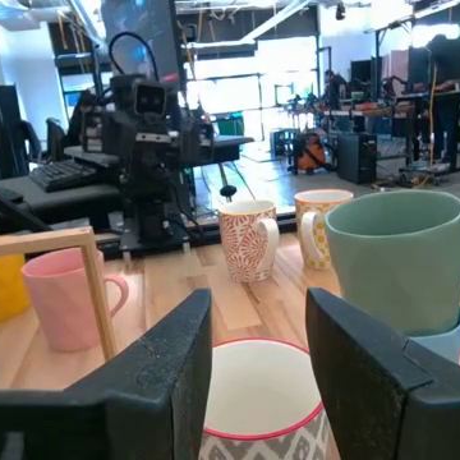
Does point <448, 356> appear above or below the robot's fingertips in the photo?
Point <448, 356> appears below the robot's fingertips in the photo.

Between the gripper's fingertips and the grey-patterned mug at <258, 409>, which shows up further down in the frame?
The grey-patterned mug at <258, 409> is further down in the frame.

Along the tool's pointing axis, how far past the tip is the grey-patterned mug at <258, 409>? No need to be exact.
About 7 cm, forward only.

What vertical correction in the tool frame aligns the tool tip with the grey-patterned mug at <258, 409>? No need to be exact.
Roughly 10 cm down.

